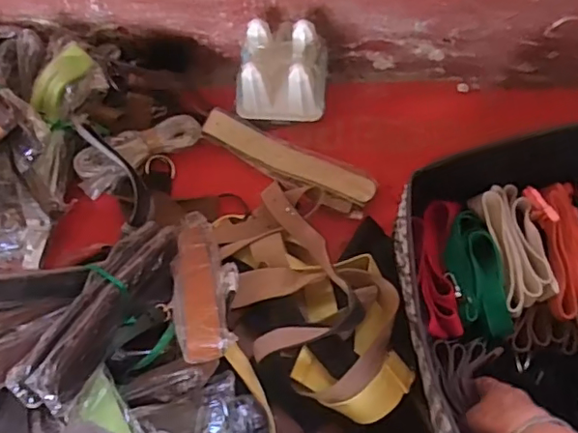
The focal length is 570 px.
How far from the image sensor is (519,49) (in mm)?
805

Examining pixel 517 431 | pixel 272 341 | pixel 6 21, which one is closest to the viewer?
pixel 517 431

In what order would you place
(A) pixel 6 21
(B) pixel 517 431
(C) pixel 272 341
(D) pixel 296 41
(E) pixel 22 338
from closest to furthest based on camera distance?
(B) pixel 517 431, (E) pixel 22 338, (C) pixel 272 341, (D) pixel 296 41, (A) pixel 6 21

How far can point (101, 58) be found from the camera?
0.783 meters

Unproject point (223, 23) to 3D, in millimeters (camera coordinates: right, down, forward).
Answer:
(-94, -277, 813)

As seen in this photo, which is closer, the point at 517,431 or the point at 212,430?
the point at 517,431

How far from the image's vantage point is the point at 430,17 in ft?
2.527

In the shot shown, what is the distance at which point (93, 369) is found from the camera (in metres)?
0.524

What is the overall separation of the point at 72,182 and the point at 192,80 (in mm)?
253

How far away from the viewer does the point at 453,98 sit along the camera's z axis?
85.0cm

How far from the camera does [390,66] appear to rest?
0.850 meters

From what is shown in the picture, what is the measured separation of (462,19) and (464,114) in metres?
0.134

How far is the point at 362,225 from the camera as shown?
74.3 cm

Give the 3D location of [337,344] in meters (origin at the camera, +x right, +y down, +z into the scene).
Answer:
(0.053, 0.139, 0.612)

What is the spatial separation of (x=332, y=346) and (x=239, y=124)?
1.145 feet

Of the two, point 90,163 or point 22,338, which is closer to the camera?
point 22,338

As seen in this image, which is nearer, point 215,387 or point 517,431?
point 517,431

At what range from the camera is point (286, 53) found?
0.766 m

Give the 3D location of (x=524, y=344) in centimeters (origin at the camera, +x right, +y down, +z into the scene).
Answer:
(26.3, 14.3, 63.2)

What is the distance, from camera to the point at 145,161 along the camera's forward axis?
2.544ft

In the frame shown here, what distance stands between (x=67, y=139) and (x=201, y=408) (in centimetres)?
43.9

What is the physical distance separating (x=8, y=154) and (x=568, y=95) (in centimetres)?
77.1

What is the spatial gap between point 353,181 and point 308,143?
93 millimetres
